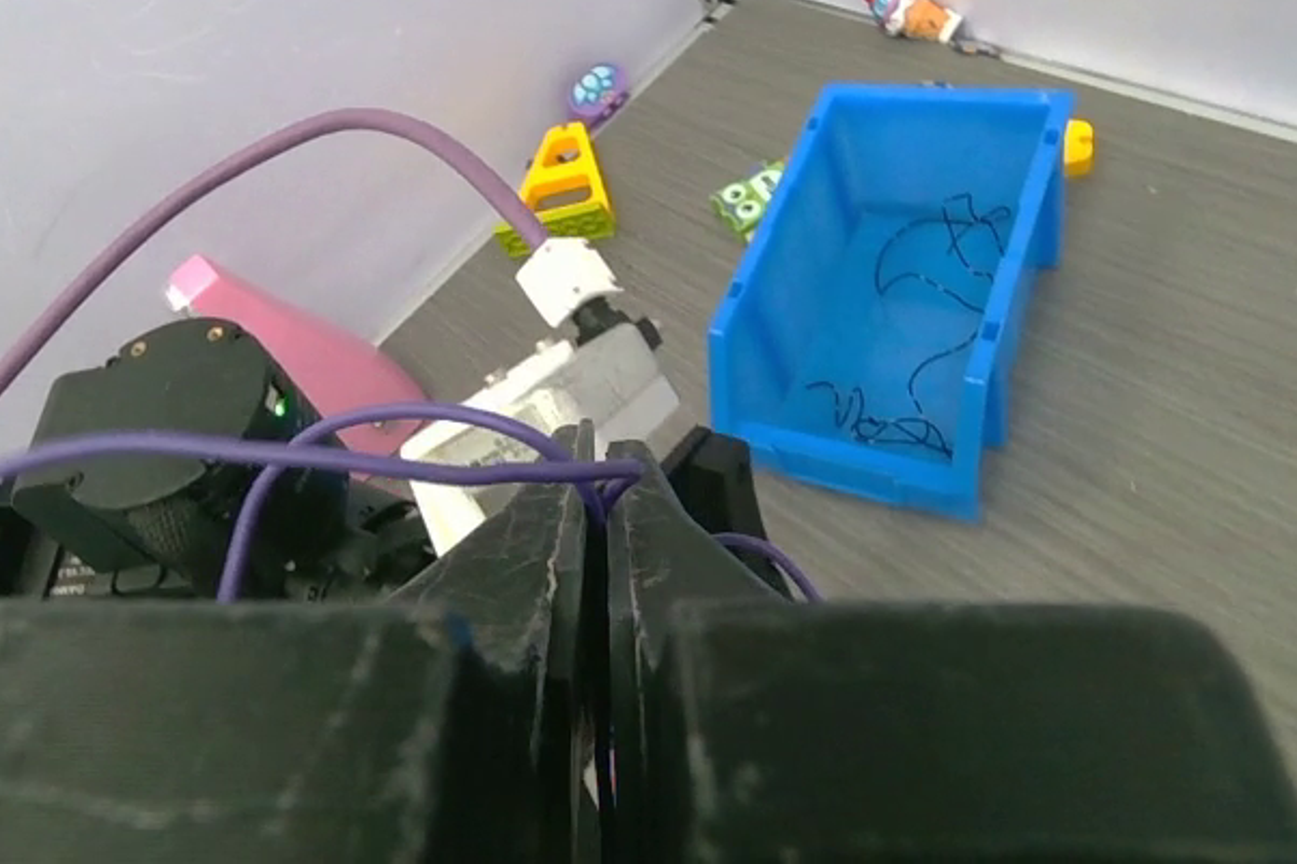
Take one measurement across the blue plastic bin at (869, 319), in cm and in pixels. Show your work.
Actual size: about 25.0 cm
Edges: (827, 485), (944, 88)
Apparent size = sqrt((944 - 827)^2 + (485 - 88)^2) = 414 px
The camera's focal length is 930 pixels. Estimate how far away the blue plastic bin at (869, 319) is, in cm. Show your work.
Distance from the camera = focal length * actual size / apparent size = 930 * 25.0 / 414 = 56.2 cm
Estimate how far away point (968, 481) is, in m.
0.47
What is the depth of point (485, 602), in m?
0.08
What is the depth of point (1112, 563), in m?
0.49
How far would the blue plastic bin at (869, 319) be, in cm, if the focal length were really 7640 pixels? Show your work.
Distance from the camera = focal length * actual size / apparent size = 7640 * 25.0 / 414 = 461.4 cm
